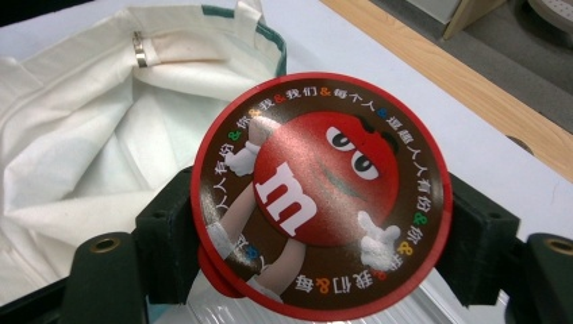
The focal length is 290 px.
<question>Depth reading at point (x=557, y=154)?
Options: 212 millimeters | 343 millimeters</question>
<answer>343 millimeters</answer>
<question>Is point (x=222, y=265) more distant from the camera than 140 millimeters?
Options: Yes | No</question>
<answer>No</answer>
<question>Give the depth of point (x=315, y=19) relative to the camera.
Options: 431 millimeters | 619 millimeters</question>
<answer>431 millimeters</answer>
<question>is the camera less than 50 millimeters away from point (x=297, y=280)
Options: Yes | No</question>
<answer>No</answer>
